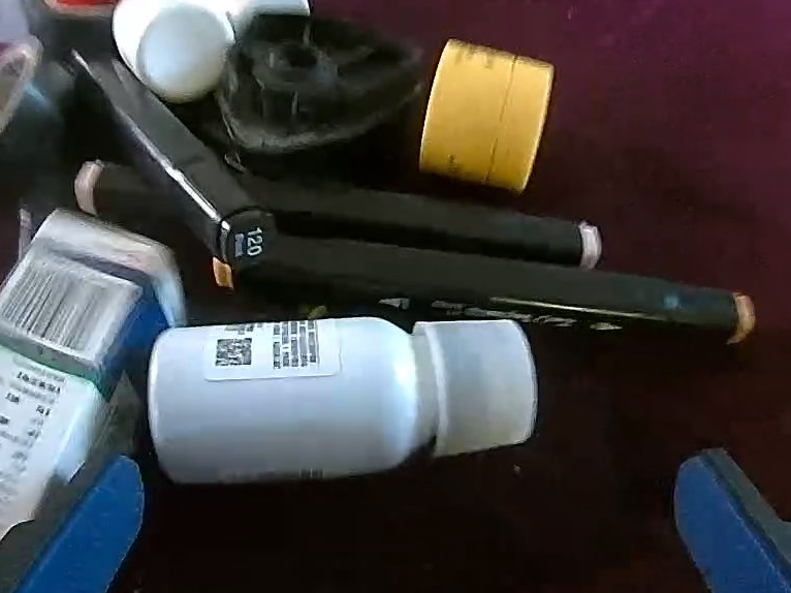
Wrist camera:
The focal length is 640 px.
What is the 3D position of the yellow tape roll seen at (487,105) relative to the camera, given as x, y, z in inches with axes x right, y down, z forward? 0.9, -1.8, 6.6
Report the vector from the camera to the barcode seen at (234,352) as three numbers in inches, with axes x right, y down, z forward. -1.3, 0.6, 4.9
